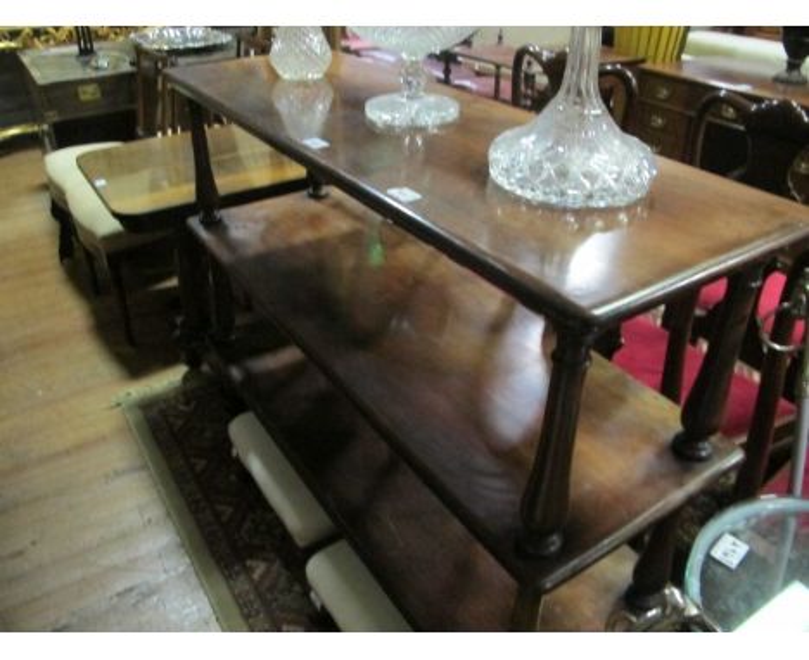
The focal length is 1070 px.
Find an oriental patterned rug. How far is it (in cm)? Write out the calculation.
Pixel: (223, 510)
Edges: (161, 393), (282, 628)
Span in pixels = sqrt((282 - 161)**2 + (628 - 393)**2) = 264 px
Actual span ~ 54.2 cm
Distance from the camera = focal length * actual span / span in pixels = 1070 * 54.2 / 264 = 219.7 cm
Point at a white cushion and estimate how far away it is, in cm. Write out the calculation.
Pixel: (279, 481)
Edges: (235, 418), (320, 539)
Span in pixels = sqrt((320 - 235)**2 + (539 - 418)**2) = 148 px
Actual span ~ 28.0 cm
Distance from the camera = focal length * actual span / span in pixels = 1070 * 28.0 / 148 = 202.4 cm
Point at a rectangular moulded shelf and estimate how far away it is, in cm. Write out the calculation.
Pixel: (457, 379)
Edges: (223, 213), (659, 519)
Span in pixels = sqrt((659 - 223)**2 + (519 - 213)**2) = 533 px
Actual span ~ 85.0 cm
Distance from the camera = focal length * actual span / span in pixels = 1070 * 85.0 / 533 = 170.6 cm
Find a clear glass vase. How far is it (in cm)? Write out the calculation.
Pixel: (574, 144)
Edges: (566, 206), (590, 28)
Span in pixels = sqrt((590 - 566)**2 + (206 - 28)**2) = 180 px
Actual span ~ 24.6 cm
Distance from the camera = focal length * actual span / span in pixels = 1070 * 24.6 / 180 = 146.2 cm
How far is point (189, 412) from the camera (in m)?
2.504
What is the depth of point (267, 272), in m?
2.031
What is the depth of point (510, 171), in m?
1.486
